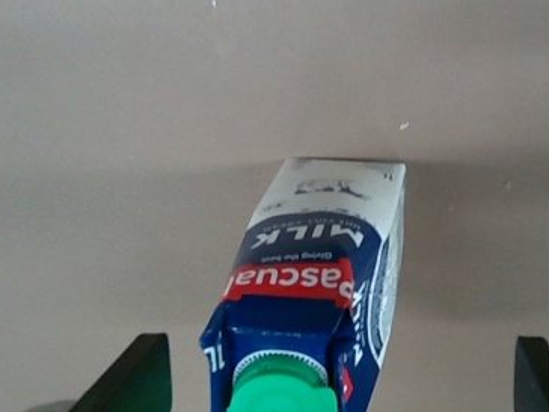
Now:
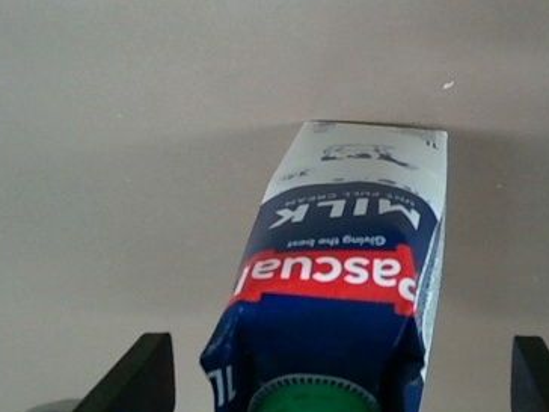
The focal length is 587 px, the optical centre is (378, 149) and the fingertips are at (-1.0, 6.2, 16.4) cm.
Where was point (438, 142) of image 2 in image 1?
[394, 174]
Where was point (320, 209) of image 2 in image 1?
[288, 233]
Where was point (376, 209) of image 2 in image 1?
[329, 232]
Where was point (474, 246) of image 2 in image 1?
[434, 259]
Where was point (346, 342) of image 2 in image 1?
[300, 327]
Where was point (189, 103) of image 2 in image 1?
[188, 145]
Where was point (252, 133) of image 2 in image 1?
[242, 169]
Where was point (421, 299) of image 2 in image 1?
[375, 302]
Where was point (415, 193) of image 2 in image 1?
[363, 219]
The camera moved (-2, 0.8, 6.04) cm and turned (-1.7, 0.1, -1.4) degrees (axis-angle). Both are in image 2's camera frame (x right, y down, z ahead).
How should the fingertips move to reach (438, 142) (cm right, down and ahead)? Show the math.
Match in image 1: (394, 174)
Lens distortion: small
With the camera's turn undone = (394, 174) rotated by (1.7, -0.1, 1.4) degrees = (393, 157)
Parallax in x = 393 - 438 = -45 px
Pixels from centre = 393 - 378 = 15 px
Depth = (focal length × move right - pixels from centre × move ahead) / parallax = (587 × (-2) - 15 × 6.04) / (-45) = (-1174 - 90.6) / (-45) = -1264.6 / (-45) = 28.1 cm
Right of the camera = (x - centre x) × depth / focal length = (438 - 378) × 28.1 / 587 = 2.9 cm
Down from the camera = (y - centre y) × depth / focal length = (142 - 149) × 28.1 / 587 = -0.3 cm
Offset = (right, down, depth) - fingertips = (2.9, -0.3, 28.1) - (-1.0, 6.2, 16.4) = (3.9, -6.5, 11.7) cm
Between the fingers? no
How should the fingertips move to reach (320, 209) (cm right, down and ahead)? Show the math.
Match in image 1: (288, 233)
Lens distortion: small
With the camera's turn undone = (288, 233) rotated by (1.7, -0.1, 1.4) degrees = (285, 213)
Parallax in x = 285 - 320 = -35 px
Pixels from centre = 285 - 378 = -93 px
Depth = (focal length × move right - pixels from centre × move ahead) / parallax = (587 × (-2) - (-93) × 6.04) / (-35) = (-1174 - (-561.72)) / (-35) = -612.28 / (-35) = 17.5 cm
Right of the camera = (x - centre x) × depth / focal length = (320 - 378) × 17.5 / 587 = -1.7 cm
Down from the camera = (y - centre y) × depth / focal length = (209 - 149) × 17.5 / 587 = 1.8 cm
Offset = (right, down, depth) - fingertips = (-1.7, 1.8, 17.5) - (-1.0, 6.2, 16.4) = (-0.7, -4.4, 1.1) cm
Between the fingers? no
